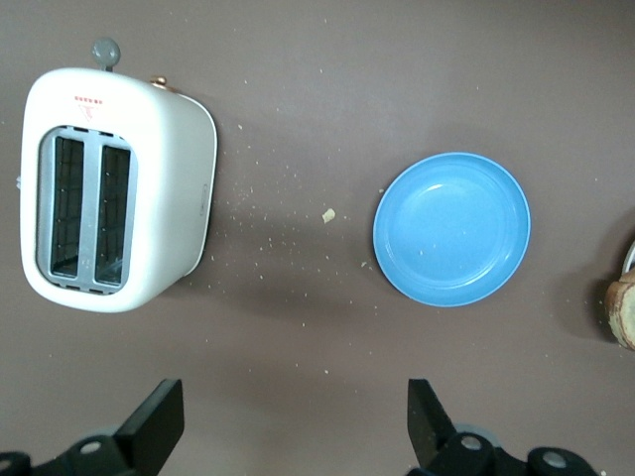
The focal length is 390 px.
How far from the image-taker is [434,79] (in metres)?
0.47

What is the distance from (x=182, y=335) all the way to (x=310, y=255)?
8.56 inches

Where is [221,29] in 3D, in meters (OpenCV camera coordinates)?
(-0.119, -0.256, 0.459)

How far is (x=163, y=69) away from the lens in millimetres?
469

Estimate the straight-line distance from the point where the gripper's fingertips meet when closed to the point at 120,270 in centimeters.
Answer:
28.8

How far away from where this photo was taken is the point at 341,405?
564 mm

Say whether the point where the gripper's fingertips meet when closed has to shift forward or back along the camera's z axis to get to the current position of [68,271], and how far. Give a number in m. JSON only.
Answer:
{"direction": "forward", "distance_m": 0.201}

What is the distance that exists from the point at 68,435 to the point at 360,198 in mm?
566

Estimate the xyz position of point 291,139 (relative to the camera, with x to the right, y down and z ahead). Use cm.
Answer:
(-3.7, -13.0, 48.5)

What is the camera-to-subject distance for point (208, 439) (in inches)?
22.84

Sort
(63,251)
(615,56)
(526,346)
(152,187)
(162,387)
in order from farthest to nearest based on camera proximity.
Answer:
(526,346) → (615,56) → (63,251) → (152,187) → (162,387)

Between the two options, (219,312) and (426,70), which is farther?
(219,312)

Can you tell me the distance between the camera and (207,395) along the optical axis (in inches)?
22.20

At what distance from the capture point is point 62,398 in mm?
568

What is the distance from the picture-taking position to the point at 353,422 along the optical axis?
57.1 cm

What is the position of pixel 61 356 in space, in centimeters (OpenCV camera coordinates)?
(-37.7, 16.6, 55.4)

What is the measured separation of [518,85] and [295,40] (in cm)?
27.8

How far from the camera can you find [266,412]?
56.8 centimetres

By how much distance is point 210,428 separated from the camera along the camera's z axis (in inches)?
22.69

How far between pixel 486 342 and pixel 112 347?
534 millimetres

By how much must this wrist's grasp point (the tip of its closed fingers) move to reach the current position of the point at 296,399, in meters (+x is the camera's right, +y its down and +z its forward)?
(-0.026, 0.168, 0.399)

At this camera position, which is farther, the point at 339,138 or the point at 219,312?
the point at 219,312

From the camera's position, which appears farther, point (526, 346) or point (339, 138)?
point (526, 346)

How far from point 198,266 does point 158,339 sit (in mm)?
127

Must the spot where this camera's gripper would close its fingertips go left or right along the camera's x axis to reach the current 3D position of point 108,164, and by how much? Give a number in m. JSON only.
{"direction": "left", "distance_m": 0.183}

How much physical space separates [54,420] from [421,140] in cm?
67.0

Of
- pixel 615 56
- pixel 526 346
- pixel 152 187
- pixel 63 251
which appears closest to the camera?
pixel 152 187
